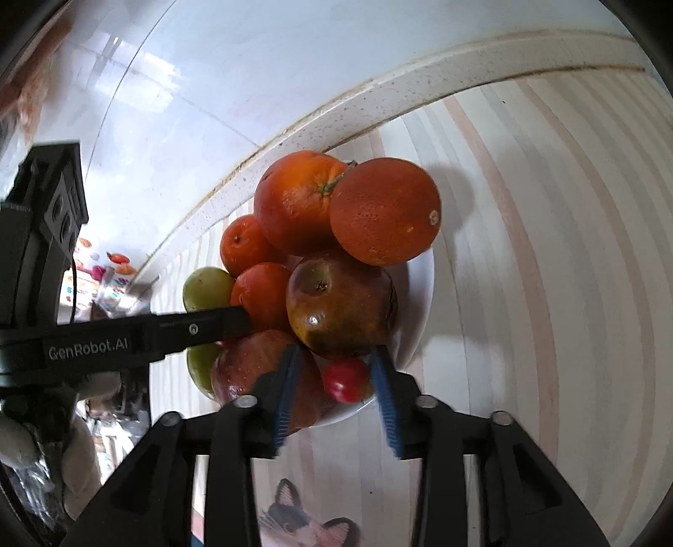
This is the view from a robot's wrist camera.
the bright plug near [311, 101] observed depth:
Not in this picture.
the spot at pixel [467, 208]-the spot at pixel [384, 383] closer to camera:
The spot at pixel [384, 383].
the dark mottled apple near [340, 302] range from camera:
11.6 cm.
